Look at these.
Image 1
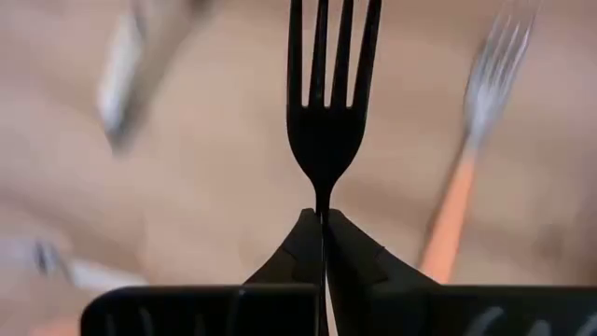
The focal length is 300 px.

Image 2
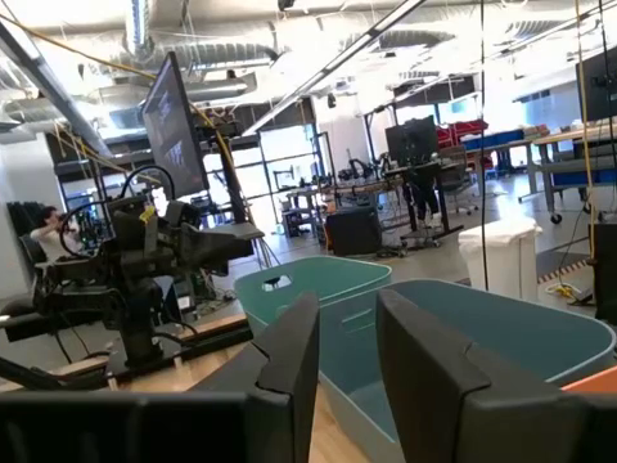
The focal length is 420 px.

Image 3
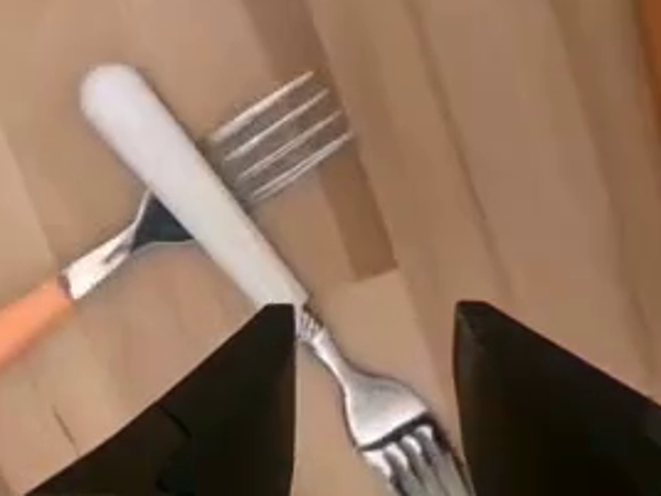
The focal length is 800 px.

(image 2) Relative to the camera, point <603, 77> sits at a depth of 258.2 centimeters.
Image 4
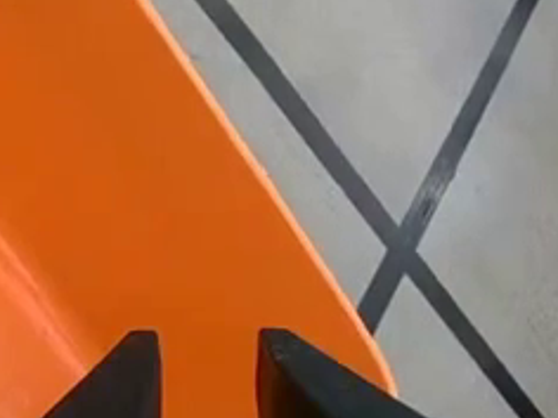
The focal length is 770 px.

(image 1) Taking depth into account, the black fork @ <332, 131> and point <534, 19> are 19.1 centimeters apart.
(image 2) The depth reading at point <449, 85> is 572.1 centimeters.
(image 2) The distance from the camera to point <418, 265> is 426.2 centimeters.
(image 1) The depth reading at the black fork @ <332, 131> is 10.3 centimeters.
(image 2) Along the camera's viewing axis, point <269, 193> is 573.9 centimeters out.
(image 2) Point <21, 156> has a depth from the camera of 504.8 centimeters.
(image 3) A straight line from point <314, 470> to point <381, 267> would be 6.4 centimeters long.
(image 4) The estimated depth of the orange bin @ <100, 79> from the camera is 20.9 centimeters.
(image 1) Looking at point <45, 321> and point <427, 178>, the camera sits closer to point <427, 178>.
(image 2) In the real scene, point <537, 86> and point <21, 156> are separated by 652.5 centimeters, point to point.
